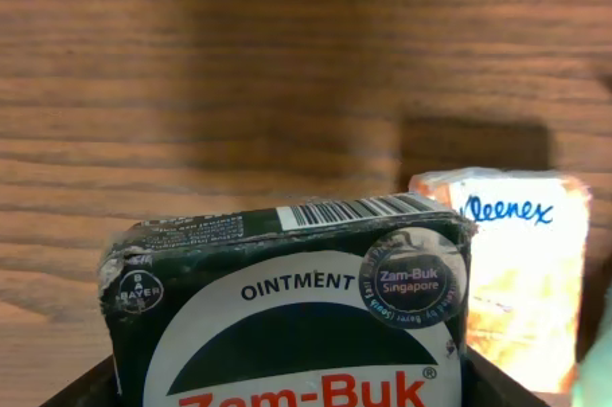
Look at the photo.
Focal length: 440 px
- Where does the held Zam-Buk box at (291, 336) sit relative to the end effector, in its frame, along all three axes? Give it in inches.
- 0.1 inches right; 1.0 inches up; 0.7 inches back
